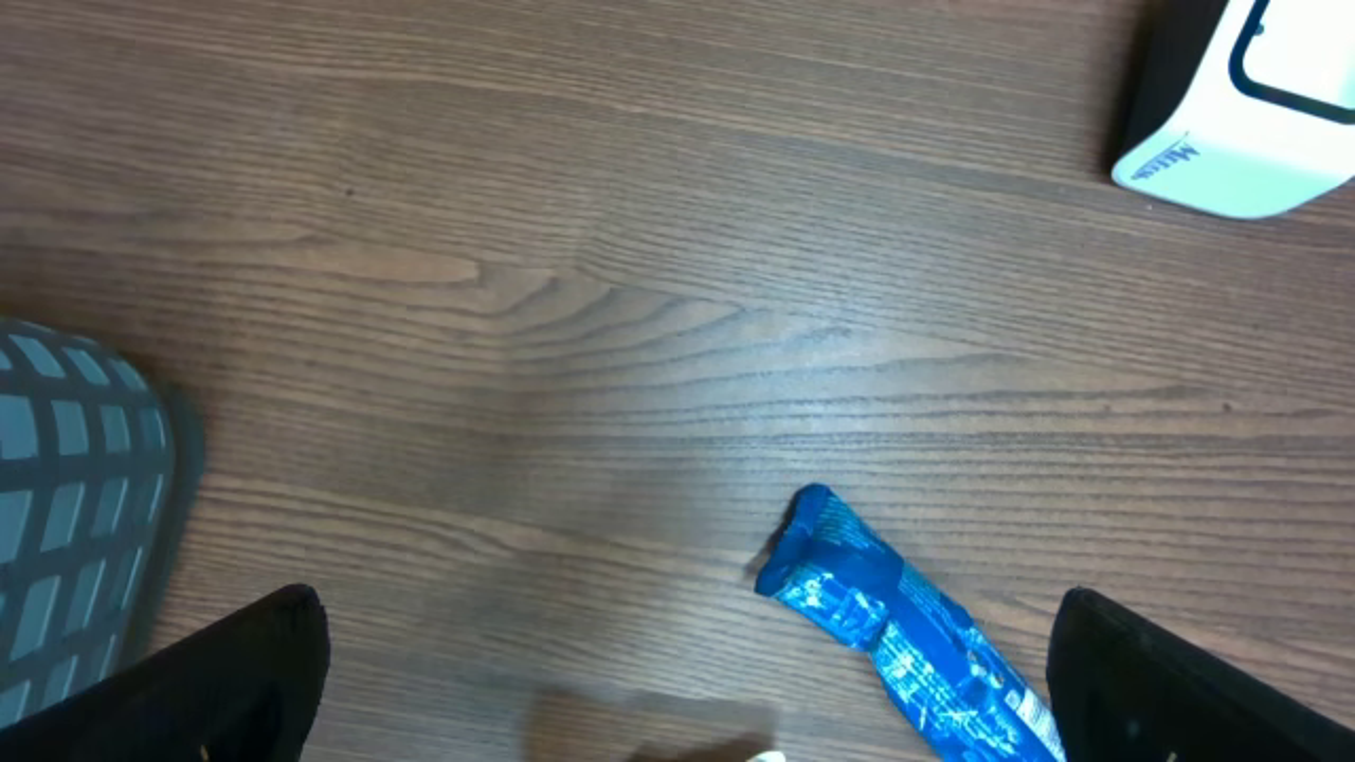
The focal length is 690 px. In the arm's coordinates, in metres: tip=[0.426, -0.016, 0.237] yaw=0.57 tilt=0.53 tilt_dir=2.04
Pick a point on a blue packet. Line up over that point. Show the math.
Blue packet: pixel (835, 572)
Going straight down, the gripper lands at: (650, 488)
Error right in the picture ≈ 0.083 m
Error up in the picture ≈ -0.034 m
Picture right, in the arm's axes = (cos(yaw), sin(yaw)) = (cos(0.57), sin(0.57)) = (0.842, 0.540)
Picture up, in the arm's axes = (-sin(yaw), cos(yaw)) = (-0.540, 0.842)
Move = error right × picture right + error up × picture up = 0.083 × (0.842, 0.540) + (-0.034) × (-0.540, 0.842) = (0.088, 0.016) m
Target = tip + move = (0.426, -0.016) + (0.088, 0.016) = (0.514, 0.000) m
Length of the move = √(0.088² + 0.016²) = 0.089 m
Lined up before moving (within 0.02 m)? 0.089 ≥ 0.02, so no
